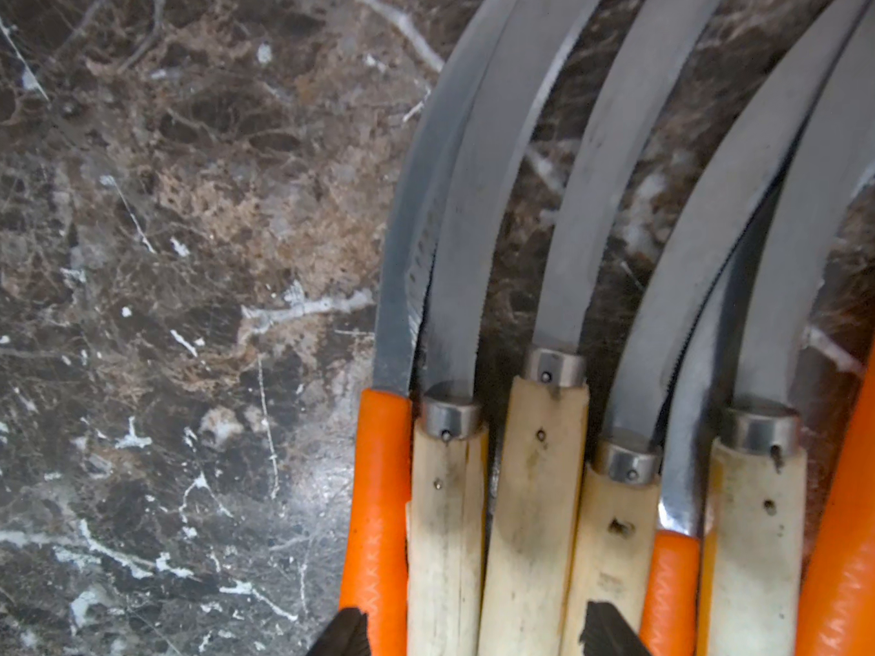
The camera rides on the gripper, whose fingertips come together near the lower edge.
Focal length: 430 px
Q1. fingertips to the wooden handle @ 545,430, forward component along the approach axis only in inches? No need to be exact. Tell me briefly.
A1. It's 1 inch.

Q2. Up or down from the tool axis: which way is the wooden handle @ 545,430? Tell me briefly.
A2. Go up.

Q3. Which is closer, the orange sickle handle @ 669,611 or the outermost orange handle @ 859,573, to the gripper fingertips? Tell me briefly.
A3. The orange sickle handle is closer.

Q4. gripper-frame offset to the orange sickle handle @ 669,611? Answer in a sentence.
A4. Move the gripper 2.1 inches right, 0.9 inches down and 0.8 inches forward.

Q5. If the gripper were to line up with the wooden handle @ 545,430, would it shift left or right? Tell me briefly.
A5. Easy: right.

